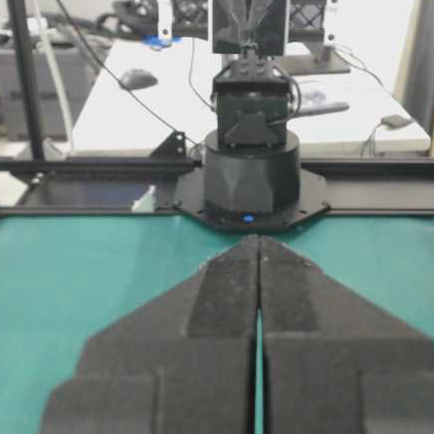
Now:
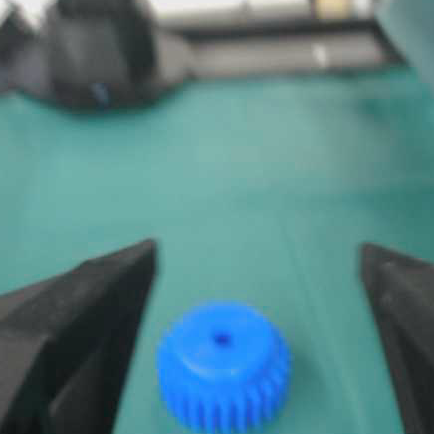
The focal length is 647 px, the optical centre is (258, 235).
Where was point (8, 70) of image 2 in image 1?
[170, 192]
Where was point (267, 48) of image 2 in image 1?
[395, 188]
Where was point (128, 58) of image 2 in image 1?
[276, 191]
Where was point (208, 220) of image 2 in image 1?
hidden
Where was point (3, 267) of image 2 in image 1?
hidden
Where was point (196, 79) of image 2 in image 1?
[331, 211]
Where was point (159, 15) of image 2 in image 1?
[300, 152]
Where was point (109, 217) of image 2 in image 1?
hidden
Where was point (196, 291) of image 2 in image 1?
hidden
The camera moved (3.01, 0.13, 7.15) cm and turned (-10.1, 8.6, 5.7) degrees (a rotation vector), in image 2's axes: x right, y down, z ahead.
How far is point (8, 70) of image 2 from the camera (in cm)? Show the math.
Match in image 1: (170, 192)
Lens distortion: small
Corrected for the turn = (170, 192) rotated by (10.1, -8.6, -5.7) degrees = (54, 86)
Parallax in x = 54 - 8 = 46 px
Pixels from centre = 54 - 258 = -204 px
Depth = (focal length × move right - pixels from centre × move ahead) / parallax = (647 × 3.01 - (-204) × 7.15) / 46 = (1947.47 - (-1458.6)) / 46 = 3406.07 / 46 = 74.0 cm
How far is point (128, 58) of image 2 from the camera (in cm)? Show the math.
Match in image 1: (276, 191)
Lens distortion: small
Corrected for the turn = (276, 191) rotated by (10.1, -8.6, -5.7) degrees = (167, 76)
Parallax in x = 167 - 128 = 39 px
Pixels from centre = 167 - 258 = -91 px
Depth = (focal length × move right - pixels from centre × move ahead) / parallax = (647 × 3.01 - (-91) × 7.15) / 39 = (1947.47 - (-650.65)) / 39 = 2598.12 / 39 = 66.6 cm
